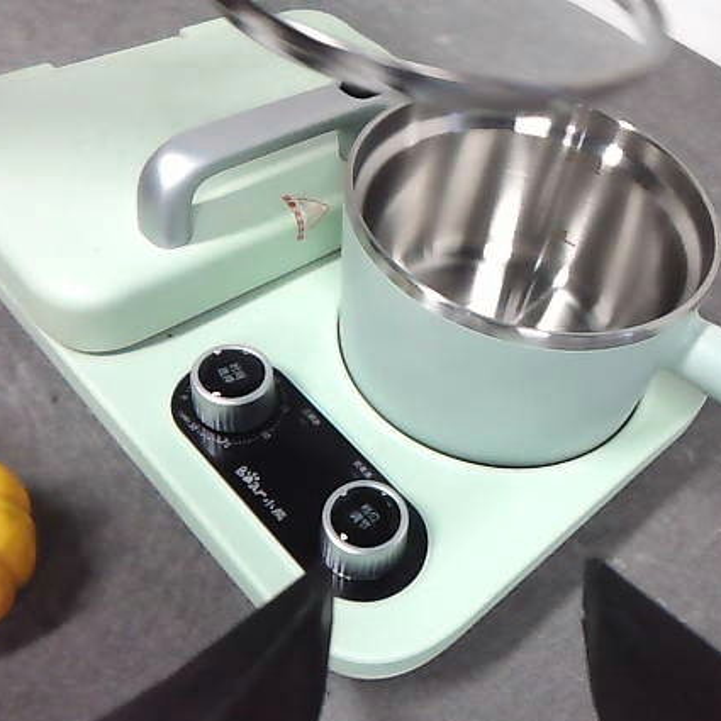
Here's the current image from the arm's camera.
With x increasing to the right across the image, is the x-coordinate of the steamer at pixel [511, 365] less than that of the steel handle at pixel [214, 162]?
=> No
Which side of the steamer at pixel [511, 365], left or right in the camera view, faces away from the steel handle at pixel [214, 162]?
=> Right
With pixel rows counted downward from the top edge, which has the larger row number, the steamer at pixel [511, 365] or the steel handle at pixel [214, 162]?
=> The steamer
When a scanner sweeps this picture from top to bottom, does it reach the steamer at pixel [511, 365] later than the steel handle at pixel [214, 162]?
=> Yes
